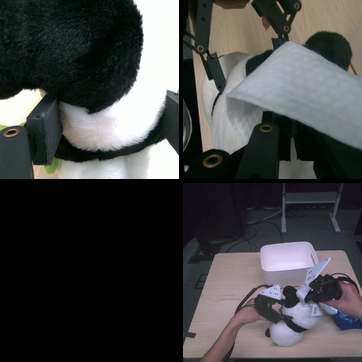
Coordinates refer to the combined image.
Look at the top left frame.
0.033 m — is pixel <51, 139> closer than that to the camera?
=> No.
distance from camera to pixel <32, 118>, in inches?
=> Approximately 2.6 in.
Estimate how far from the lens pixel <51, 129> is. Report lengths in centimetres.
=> Approximately 7.5 cm.
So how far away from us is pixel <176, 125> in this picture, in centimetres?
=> Approximately 7.9 cm.
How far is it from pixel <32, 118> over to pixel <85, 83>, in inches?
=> Approximately 1.4 in.
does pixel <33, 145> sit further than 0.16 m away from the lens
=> No.
